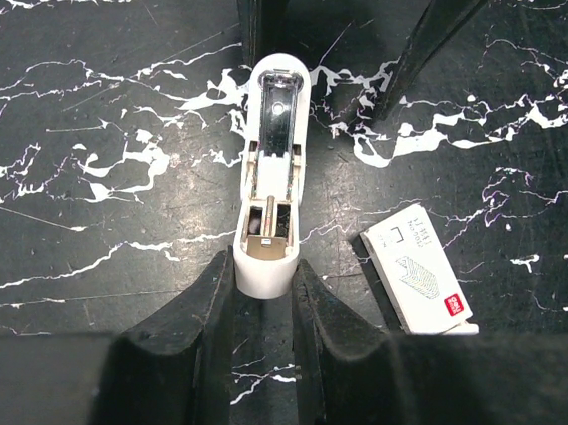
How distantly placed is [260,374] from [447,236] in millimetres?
115

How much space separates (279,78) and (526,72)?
14.9 centimetres

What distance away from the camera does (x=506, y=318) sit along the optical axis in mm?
198

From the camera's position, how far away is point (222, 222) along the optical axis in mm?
187

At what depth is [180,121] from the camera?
193mm

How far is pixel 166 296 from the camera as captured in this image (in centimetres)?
17.8

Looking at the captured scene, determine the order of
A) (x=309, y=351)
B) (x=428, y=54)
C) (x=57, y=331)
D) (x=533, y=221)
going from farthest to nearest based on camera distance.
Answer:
(x=533, y=221)
(x=57, y=331)
(x=428, y=54)
(x=309, y=351)

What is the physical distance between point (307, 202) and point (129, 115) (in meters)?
0.097

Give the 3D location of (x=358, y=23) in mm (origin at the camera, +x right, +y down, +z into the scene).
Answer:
(40, -103, 215)

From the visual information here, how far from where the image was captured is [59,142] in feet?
0.601

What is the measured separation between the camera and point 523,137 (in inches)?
8.55

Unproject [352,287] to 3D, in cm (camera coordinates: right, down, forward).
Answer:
(3.3, 3.6, 19.1)

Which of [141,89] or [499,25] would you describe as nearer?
[141,89]

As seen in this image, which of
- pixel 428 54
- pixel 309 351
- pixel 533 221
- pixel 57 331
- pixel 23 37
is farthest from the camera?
pixel 533 221

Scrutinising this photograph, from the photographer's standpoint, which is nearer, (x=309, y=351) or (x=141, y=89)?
(x=309, y=351)

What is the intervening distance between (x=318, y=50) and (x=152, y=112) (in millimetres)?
92

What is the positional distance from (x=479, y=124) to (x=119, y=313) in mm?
207

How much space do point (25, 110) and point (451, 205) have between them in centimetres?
21.6

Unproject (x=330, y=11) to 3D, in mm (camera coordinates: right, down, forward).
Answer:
(25, -109, 214)

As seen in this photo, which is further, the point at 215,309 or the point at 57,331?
the point at 57,331

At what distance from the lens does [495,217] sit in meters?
0.207

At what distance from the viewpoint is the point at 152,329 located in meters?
0.079

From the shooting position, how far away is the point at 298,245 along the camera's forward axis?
138 mm
